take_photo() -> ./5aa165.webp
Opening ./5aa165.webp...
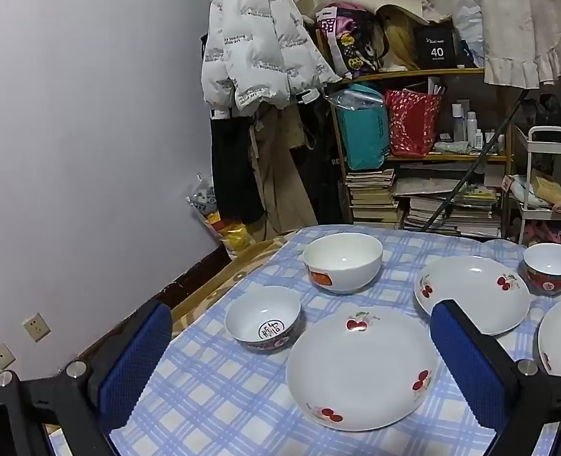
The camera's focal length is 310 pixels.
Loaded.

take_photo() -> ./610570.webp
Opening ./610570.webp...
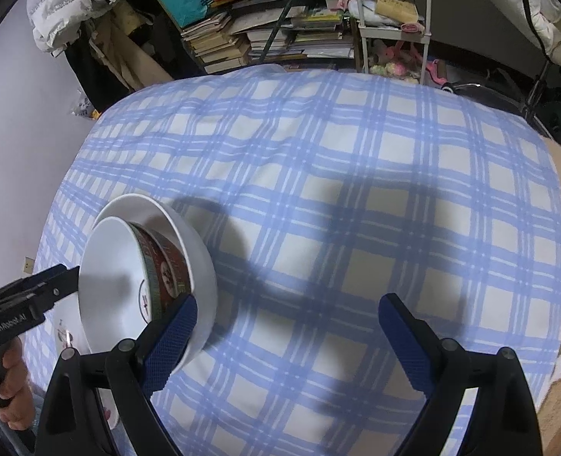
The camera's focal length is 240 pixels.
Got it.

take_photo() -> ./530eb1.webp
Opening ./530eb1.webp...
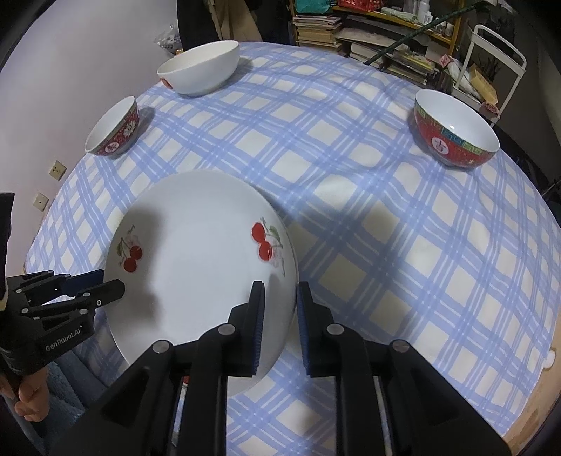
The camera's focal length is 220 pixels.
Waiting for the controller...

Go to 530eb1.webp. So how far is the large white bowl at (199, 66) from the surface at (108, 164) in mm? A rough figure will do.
213 millimetres
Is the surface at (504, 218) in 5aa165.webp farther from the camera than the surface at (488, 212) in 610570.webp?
yes
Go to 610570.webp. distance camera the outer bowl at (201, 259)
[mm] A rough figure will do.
139 millimetres
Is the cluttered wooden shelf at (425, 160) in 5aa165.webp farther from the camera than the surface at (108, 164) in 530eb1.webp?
yes
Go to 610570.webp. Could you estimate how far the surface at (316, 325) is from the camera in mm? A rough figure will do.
142 millimetres
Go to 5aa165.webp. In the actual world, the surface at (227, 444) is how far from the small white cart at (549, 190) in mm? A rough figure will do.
1075 millimetres
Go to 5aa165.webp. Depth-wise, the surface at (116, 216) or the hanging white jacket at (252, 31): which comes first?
the hanging white jacket at (252, 31)
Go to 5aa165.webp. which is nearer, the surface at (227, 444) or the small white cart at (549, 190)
the surface at (227, 444)
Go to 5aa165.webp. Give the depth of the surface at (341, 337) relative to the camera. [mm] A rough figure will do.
408 millimetres
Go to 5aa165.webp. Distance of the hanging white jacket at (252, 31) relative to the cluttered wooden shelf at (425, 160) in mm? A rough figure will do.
790 millimetres
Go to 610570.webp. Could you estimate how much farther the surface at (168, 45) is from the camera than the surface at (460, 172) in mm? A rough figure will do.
605 millimetres
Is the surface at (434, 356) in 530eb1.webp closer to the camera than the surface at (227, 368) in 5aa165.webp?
yes
